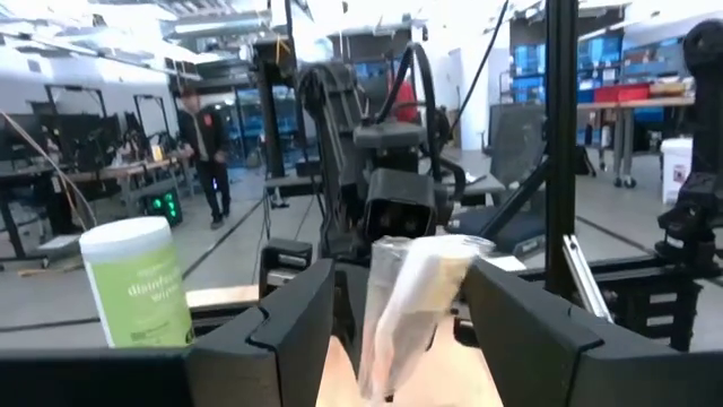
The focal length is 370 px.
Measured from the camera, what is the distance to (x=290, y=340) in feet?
0.217

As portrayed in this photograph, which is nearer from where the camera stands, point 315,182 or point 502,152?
point 315,182

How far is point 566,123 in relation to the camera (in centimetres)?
54.5

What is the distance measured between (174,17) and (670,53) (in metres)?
6.315

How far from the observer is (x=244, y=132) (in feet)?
17.331

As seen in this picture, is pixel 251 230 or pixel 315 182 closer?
pixel 315 182

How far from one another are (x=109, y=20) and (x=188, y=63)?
980 millimetres

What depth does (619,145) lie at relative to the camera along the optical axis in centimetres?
412.7

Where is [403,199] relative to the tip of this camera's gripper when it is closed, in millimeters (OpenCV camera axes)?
(16, -24, 136)

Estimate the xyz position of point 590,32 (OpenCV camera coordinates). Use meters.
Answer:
(3.000, -2.321, 4.813)

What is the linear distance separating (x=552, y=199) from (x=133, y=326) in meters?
0.636

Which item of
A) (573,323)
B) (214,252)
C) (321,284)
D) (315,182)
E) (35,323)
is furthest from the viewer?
(214,252)

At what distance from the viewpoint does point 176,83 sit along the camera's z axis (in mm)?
5150

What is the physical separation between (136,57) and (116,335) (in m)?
5.669

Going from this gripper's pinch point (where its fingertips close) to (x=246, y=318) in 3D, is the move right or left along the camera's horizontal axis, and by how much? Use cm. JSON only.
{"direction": "left", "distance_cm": 3.2}

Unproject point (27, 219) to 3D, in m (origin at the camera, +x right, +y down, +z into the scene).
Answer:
(-3.549, 0.135, 3.818)

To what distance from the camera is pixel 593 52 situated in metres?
4.860

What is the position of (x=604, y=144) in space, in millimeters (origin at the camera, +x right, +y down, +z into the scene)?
(3140, -821, 4738)

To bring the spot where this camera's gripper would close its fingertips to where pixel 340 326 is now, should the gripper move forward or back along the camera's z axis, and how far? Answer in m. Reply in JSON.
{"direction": "forward", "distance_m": 0.144}

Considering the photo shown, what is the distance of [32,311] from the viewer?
2.659 meters

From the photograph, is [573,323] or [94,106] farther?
[94,106]

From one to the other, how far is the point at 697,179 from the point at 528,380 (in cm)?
71.6

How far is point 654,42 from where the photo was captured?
447.9 cm

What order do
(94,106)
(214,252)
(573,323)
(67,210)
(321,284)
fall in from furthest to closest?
(94,106)
(67,210)
(214,252)
(321,284)
(573,323)

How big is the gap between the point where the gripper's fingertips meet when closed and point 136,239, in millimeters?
472

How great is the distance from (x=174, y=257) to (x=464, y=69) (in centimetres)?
557.4

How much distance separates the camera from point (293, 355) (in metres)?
0.068
